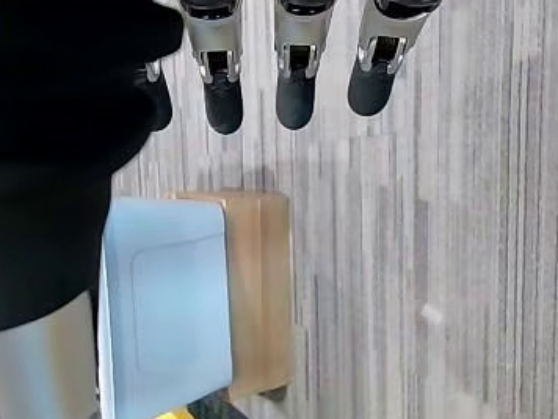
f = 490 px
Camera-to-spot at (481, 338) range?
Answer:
~0.675 m
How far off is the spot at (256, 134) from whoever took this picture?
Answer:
~1.048 m
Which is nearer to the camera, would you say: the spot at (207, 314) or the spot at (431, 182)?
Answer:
The spot at (431, 182)
